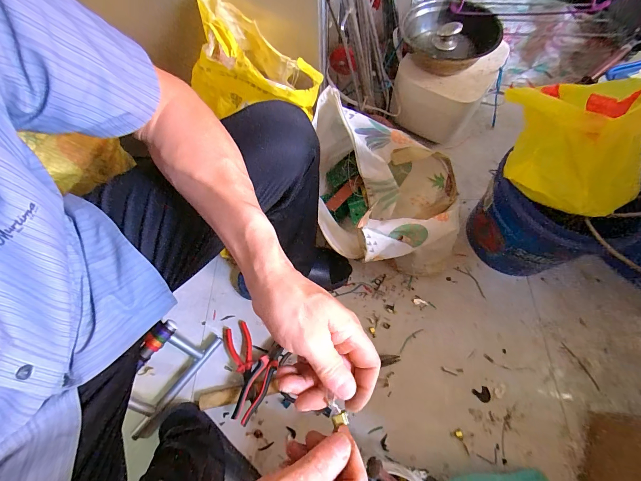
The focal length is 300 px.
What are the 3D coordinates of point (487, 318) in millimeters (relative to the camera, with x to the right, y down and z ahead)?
(400, 185, 733)

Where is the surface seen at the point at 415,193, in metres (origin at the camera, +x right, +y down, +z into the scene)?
(0.222, -0.110, 0.702)

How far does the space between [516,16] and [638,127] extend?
34.17 inches

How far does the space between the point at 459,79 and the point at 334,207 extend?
49.1cm

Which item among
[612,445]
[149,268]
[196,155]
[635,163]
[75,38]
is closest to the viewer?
[75,38]

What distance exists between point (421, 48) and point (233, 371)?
954 mm

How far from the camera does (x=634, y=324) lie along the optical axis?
2.346 ft

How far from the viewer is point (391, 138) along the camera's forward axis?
0.616 m

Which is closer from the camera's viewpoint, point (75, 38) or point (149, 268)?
point (75, 38)

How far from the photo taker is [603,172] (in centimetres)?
47.0

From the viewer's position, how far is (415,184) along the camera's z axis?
0.718 metres

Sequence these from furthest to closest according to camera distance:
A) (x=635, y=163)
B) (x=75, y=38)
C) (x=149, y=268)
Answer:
(x=635, y=163), (x=149, y=268), (x=75, y=38)

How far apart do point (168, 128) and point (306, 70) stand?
13.93 inches

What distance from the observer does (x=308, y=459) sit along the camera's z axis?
228 mm

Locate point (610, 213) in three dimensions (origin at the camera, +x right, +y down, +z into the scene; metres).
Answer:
(0.491, -0.047, 0.514)

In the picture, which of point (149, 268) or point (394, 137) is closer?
point (149, 268)

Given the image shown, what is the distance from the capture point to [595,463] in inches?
23.82

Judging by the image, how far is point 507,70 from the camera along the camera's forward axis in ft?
3.415

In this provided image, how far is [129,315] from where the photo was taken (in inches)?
14.81

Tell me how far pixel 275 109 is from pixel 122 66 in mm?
161

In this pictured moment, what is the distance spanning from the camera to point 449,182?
2.258 ft

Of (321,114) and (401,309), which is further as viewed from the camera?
(401,309)

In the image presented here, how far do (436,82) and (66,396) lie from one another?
935mm
